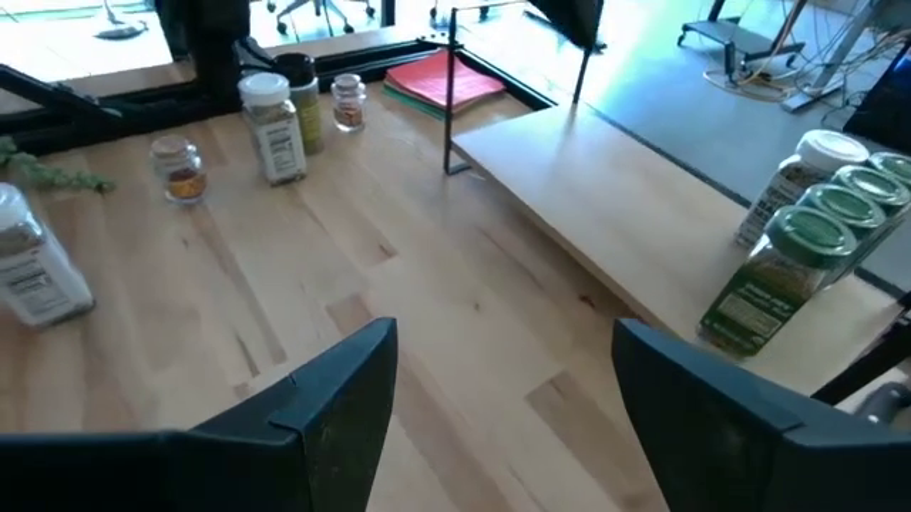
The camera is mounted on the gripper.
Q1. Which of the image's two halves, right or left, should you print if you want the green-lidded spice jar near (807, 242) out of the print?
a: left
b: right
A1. a: left

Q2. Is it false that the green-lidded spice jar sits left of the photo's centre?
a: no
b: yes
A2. b: yes

